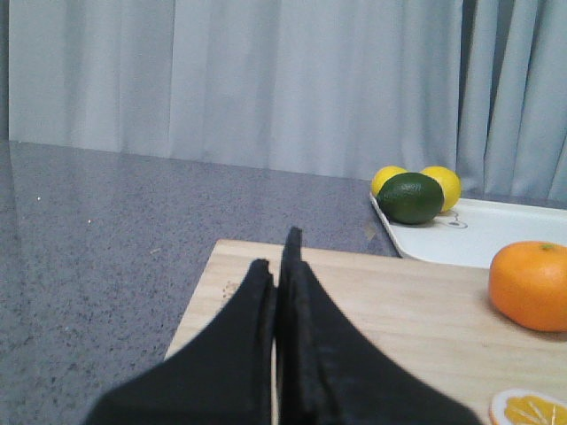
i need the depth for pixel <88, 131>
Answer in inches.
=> ~30.5 in
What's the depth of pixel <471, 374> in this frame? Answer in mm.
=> ~262 mm
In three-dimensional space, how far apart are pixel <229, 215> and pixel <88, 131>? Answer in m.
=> ~0.392 m
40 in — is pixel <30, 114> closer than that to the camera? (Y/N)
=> Y
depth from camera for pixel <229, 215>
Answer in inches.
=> ~21.1 in
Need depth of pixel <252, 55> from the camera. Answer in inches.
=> ~29.0 in
